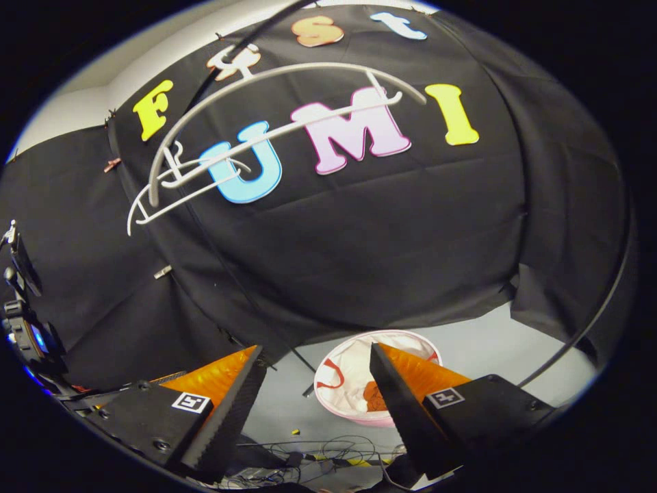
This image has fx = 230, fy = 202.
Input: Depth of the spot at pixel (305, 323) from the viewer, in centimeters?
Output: It's roughly 123.0 cm from the lens.
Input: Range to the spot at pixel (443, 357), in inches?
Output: I'd say 33.9 in.
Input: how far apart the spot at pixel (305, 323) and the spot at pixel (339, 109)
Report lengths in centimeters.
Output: 123.7 cm or so.
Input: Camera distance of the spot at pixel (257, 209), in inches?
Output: I'd say 32.4 in.
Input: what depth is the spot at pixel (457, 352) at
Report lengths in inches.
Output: Its depth is about 33.3 in.
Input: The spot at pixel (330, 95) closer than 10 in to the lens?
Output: no
